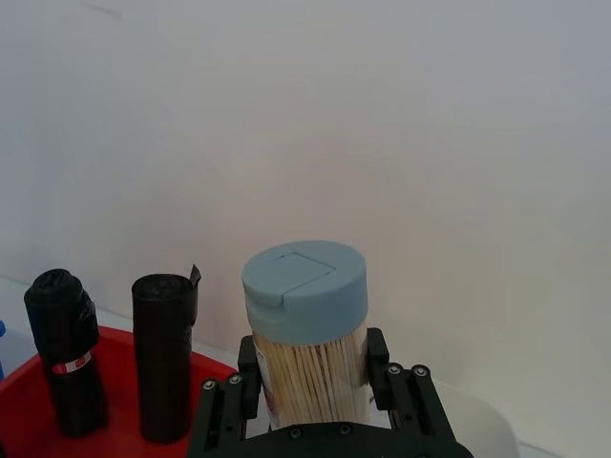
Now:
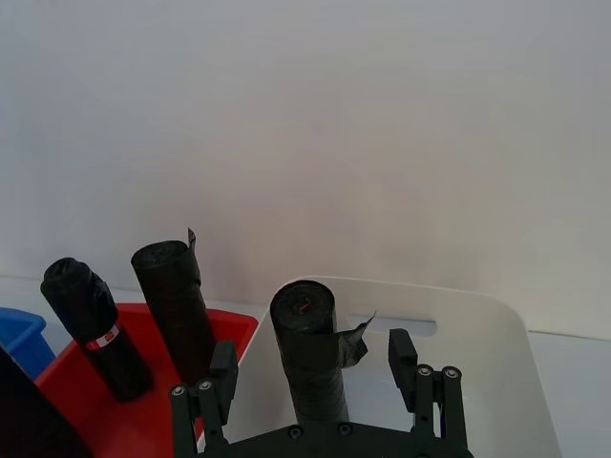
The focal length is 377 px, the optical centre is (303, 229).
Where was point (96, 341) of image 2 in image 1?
[65, 365]
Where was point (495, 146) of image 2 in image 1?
[510, 253]
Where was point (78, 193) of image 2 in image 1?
[79, 198]
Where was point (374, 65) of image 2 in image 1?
[415, 154]
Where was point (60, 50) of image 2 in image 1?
[110, 61]
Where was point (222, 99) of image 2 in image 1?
[259, 147]
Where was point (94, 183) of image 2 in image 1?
[100, 193]
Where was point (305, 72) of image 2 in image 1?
[347, 143]
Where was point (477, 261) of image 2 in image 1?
[468, 358]
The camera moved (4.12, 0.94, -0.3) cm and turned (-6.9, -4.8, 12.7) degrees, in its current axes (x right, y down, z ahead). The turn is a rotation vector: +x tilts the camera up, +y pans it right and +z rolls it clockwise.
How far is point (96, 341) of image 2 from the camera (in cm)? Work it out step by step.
Same point in image 1: (65, 365)
Lens distortion: small
Corrected for the turn = (65, 365) rotated by (6.9, 4.8, -12.7) degrees = (143, 352)
Disparity in x = 143 - 96 = 47 px
Pixels from centre = 143 - 303 = -160 px
Depth = (focal length * move right - pixels from centre * move ahead) / disparity = (377 * 4.12 - (-160) * (-0.3)) / 47 = (1553.24 - 48) / 47 = 1505.24 / 47 = 32.0 cm
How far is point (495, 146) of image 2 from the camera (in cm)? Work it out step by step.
Same point in image 1: (510, 253)
Lens distortion: small
Corrected for the turn = (510, 253) rotated by (6.9, 4.8, -12.7) degrees = (550, 155)
Disparity in x = 550 - 495 = 55 px
Pixels from centre = 550 - 303 = 247 px
Depth = (focal length * move right - pixels from centre * move ahead) / disparity = (377 * 4.12 - 247 * (-0.3)) / 55 = (1553.24 - (-74.1)) / 55 = 1627.34 / 55 = 29.6 cm
